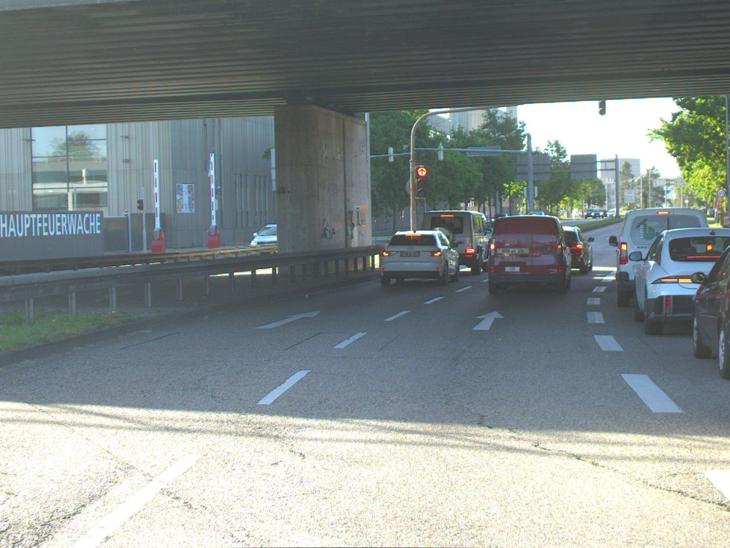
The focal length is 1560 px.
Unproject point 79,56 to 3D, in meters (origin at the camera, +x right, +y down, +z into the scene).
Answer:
(-6.20, -4.68, 33.83)

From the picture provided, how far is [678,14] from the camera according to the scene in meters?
28.5

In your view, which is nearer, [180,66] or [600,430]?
[600,430]

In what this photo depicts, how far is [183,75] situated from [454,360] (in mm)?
24294

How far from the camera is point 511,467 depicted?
9377 mm

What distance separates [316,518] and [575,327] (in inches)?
562

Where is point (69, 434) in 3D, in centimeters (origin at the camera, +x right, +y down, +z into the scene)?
(-201, 108, 1063)

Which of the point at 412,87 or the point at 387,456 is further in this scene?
the point at 412,87

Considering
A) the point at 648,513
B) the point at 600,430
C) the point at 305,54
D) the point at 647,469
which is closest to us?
the point at 648,513

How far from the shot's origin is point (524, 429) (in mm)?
11151

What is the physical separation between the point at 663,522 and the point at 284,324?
14.2m

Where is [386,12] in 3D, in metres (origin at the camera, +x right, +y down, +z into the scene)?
(0.38, -4.50, 27.06)

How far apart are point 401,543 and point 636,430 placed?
4.32m

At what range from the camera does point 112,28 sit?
2882cm

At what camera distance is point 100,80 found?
39883 mm

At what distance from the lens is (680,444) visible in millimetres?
10462

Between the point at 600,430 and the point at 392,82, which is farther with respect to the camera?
the point at 392,82

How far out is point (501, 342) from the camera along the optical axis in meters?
18.7

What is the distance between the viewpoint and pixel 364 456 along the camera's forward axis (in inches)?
382

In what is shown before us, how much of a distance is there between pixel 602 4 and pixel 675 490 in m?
19.2

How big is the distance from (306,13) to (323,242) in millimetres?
16239

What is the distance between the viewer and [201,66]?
119 ft

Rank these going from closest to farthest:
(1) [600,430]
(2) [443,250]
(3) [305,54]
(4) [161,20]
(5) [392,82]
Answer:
(1) [600,430]
(4) [161,20]
(3) [305,54]
(2) [443,250]
(5) [392,82]
